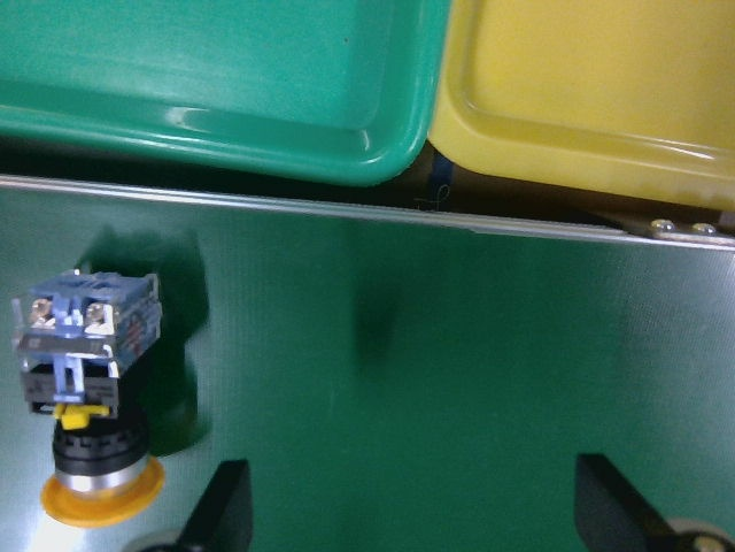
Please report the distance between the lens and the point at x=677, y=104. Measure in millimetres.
230 mm.
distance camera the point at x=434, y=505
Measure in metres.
0.203 m.
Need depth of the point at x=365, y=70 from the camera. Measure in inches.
8.7 in.
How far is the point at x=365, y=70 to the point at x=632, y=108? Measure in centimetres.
11.7 cm.
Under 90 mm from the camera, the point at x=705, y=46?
Nope.
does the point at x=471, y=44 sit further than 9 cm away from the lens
Yep.
